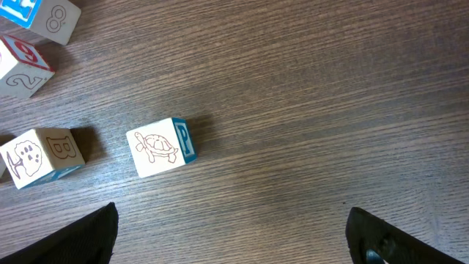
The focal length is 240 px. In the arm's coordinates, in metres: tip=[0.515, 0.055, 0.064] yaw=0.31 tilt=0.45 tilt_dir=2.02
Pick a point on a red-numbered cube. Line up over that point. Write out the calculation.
Red-numbered cube: pixel (26, 72)
Spot straight below the gripper: (239, 183)
Error right in the image ≈ -0.147 m
Error up in the image ≈ 0.076 m
Image right, in the arm's axes = (cos(yaw), sin(yaw)) = (cos(0.31), sin(0.31)) = (0.952, 0.305)
Image up, in the arm's axes = (-sin(yaw), cos(yaw)) = (-0.305, 0.952)
Move = error right × image right + error up × image up = -0.147 × (0.952, 0.305) + 0.076 × (-0.305, 0.952) = (-0.163, 0.028) m
Goal = tip + move = (0.515, 0.055) + (-0.163, 0.028) = (0.352, 0.083) m
Length of the move = √((-0.163)² + 0.028²) = 0.165 m
Lined up before the move (within 0.02 m)? 0.165 ≥ 0.02, so no
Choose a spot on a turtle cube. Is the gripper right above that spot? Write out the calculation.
Turtle cube: pixel (160, 140)
Spot straight below the gripper: (239, 183)
Error right in the image ≈ -0.047 m
Error up in the image ≈ 0.030 m
Image right, in the arm's axes = (cos(yaw), sin(yaw)) = (cos(0.31), sin(0.31)) = (0.952, 0.305)
Image up, in the arm's axes = (-sin(yaw), cos(yaw)) = (-0.305, 0.952)
Move = error right × image right + error up × image up = -0.047 × (0.952, 0.305) + 0.030 × (-0.305, 0.952) = (-0.054, 0.014) m
Goal = tip + move = (0.515, 0.055) + (-0.054, 0.014) = (0.461, 0.069) m
Length of the move = √((-0.054)² + 0.014²) = 0.056 m
Lined up (within 0.02 m)? 0.056 ≥ 0.02, so no
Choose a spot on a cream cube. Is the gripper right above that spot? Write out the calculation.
Cream cube: pixel (41, 155)
Spot straight below the gripper: (239, 183)
Error right in the image ≈ -0.125 m
Error up in the image ≈ 0.020 m
Image right, in the arm's axes = (cos(yaw), sin(yaw)) = (cos(0.31), sin(0.31)) = (0.952, 0.305)
Image up, in the arm's axes = (-sin(yaw), cos(yaw)) = (-0.305, 0.952)
Move = error right × image right + error up × image up = -0.125 × (0.952, 0.305) + 0.020 × (-0.305, 0.952) = (-0.125, -0.019) m
Goal = tip + move = (0.515, 0.055) + (-0.125, -0.019) = (0.390, 0.036) m
Length of the move = √((-0.125)² + (-0.019)²) = 0.126 m
Lined up (within 0.02 m)? 0.126 ≥ 0.02, so no
